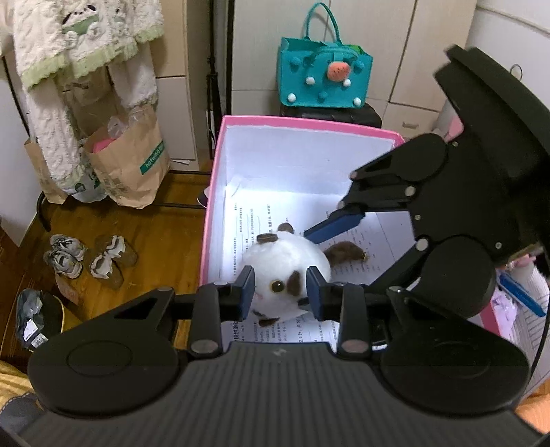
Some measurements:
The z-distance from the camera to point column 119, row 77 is 72.3 centimeters.
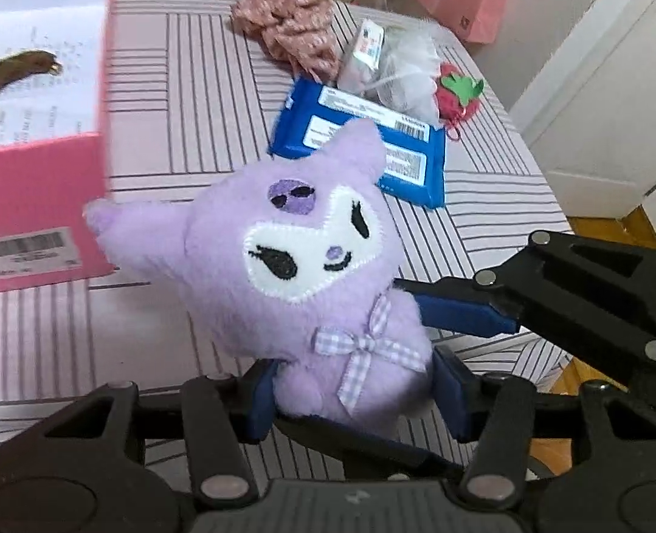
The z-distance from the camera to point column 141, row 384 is 20.7 centimeters.
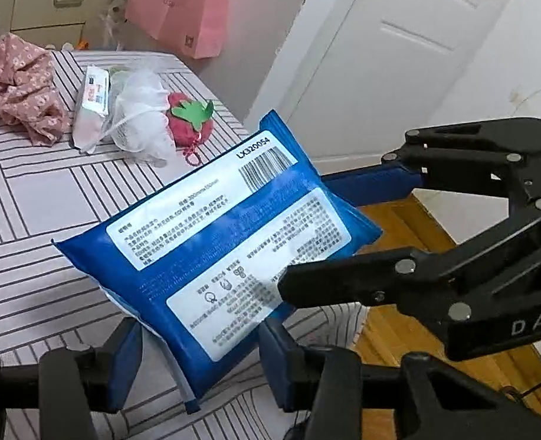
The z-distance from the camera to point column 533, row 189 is 15.9 centimeters.
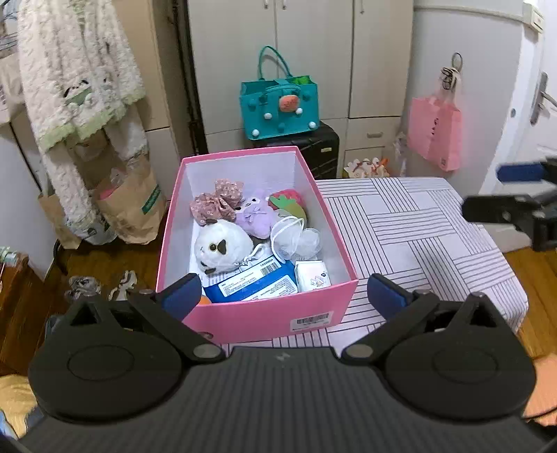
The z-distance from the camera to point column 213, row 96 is 98.6 centimeters.
